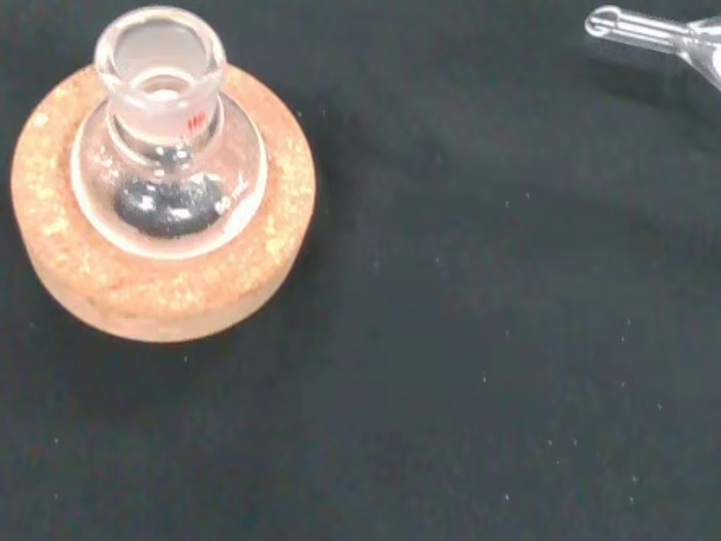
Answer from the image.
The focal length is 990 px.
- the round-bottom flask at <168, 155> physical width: 45 millimeters
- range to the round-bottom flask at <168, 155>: 238 millimeters
